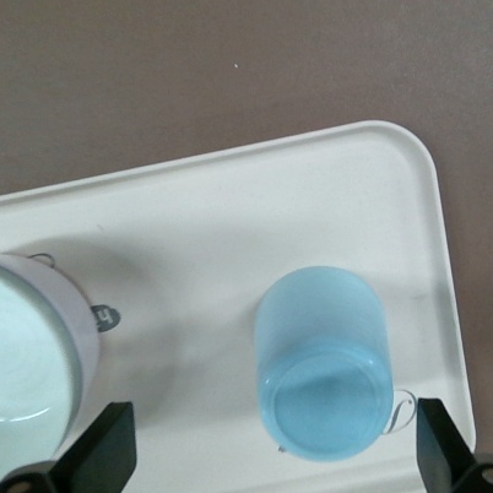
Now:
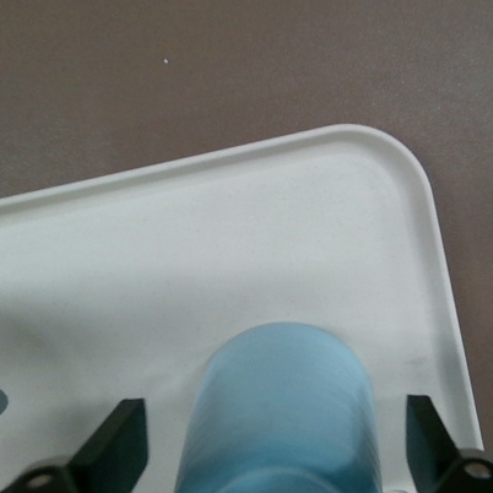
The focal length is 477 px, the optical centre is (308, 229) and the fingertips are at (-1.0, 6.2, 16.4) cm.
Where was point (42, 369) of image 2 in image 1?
[144, 295]
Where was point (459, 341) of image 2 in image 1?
[451, 284]
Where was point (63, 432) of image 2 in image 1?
[159, 340]
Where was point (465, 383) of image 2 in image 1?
[454, 315]
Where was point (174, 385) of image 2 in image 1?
[241, 310]
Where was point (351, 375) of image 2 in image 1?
[371, 304]
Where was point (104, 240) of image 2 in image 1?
[190, 203]
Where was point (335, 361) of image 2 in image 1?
[360, 294]
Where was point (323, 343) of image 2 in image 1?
[350, 282]
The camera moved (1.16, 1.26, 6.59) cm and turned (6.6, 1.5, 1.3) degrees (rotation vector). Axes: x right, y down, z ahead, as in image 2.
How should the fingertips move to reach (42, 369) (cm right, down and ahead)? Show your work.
Same point in image 1: (144, 295)
Lens distortion: small
Corrected for the turn = (144, 295) rotated by (-6.6, -1.5, -1.3) degrees = (128, 357)
Parallax in x = 128 − 42 = 86 px
Pixels from centre = 128 − 308 = -180 px
Depth = (focal length × move right − pixels from centre × move ahead) ÷ parallax = (477 × 1.16 − (-180) × 6.59) ÷ 86 = (553.32 − (-1186.2)) ÷ 86 = 1739.52 ÷ 86 = 20.2 cm
Right of the camera ≈ -11.4 cm
Down from the camera ≈ 6.0 cm
From the fingertips = (right, down, depth) − fingertips = (-11.4, 6.0, 20.2) − (-1.0, 6.2, 16.4) = (-10.4, -0.2, 3.8) cm
Between the fingers? no
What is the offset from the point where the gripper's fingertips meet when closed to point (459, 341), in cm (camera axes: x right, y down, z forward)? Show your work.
Same point in image 1: (451, 284)
Lens distortion: small
Corrected for the turn = (451, 284) rotated by (-6.6, -1.5, -1.3) degrees = (442, 337)
Parallax in x = 442 − 459 = -17 px
Pixels from centre = 442 − 308 = 134 px
Depth = (focal length × move right − pixels from centre × move ahead) ÷ parallax = (477 × 1.16 − 134 × 6.59) ÷ (-17) = (553.32 − 883.06) ÷ (-17) = -329.74 ÷ (-17) = 19.4 cm
Right of the camera = (x − centre x) × depth ÷ focal length = (459 − 308) × 19.4 ÷ 477 = 6.1 cm
Down from the camera = (y − centre y) × depth ÷ focal length = (341 − 229) × 19.4 ÷ 477 = 4.6 cm
From the fingertips = (right, down, depth) − fingertips = (6.1, 4.6, 19.4) − (-1.0, 6.2, 16.4) = (7.1, -1.6, 3.0) cm
Between the fingers? no
